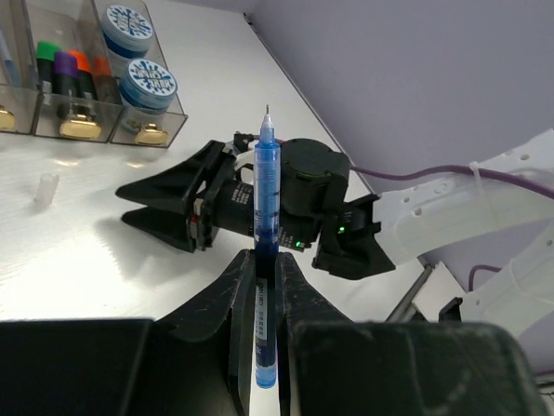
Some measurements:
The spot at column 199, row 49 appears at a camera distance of 0.672 m.
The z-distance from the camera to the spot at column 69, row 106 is 0.379 m.
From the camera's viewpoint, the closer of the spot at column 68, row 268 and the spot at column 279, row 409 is the spot at column 279, row 409.
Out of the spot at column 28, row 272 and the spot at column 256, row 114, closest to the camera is the spot at column 28, row 272.
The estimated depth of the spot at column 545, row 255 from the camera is 0.349 m.
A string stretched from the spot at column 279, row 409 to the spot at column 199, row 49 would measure 0.702 m.
